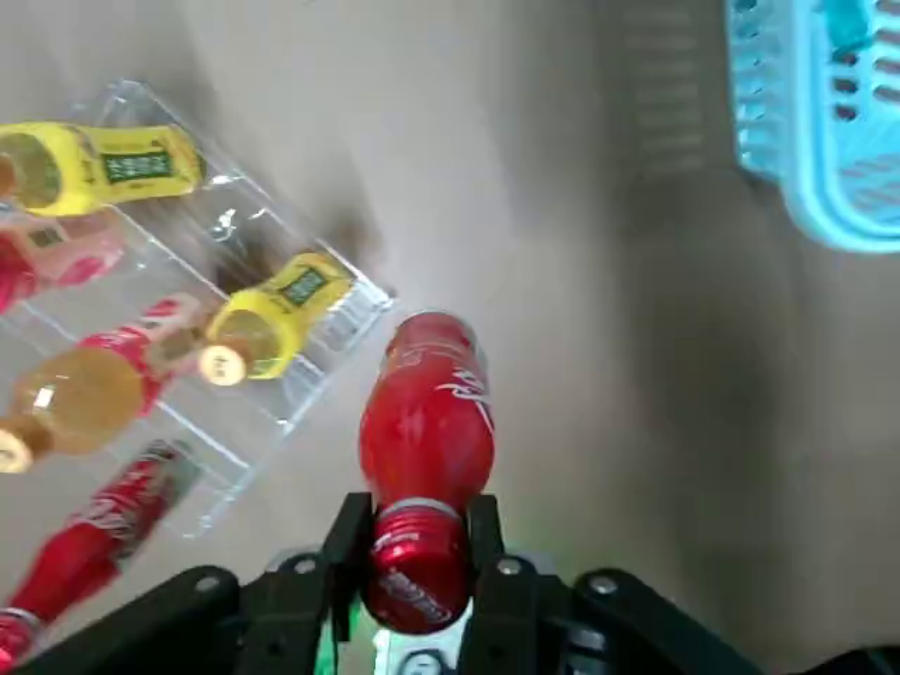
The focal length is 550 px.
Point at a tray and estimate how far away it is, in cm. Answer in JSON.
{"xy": [298, 408], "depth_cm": 60.8}
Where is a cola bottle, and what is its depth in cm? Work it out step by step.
Position in the image: (426, 416)
Edges: (363, 473), (488, 473)
Size in pixels = 488 - 363 = 125 px
Actual size: about 4.1 cm
Distance from the camera = focal length * actual size / size in pixels = 550 * 4.1 / 125 = 18.0 cm
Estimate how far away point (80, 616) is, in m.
0.762
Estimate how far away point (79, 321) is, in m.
0.591
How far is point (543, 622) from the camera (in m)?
0.097
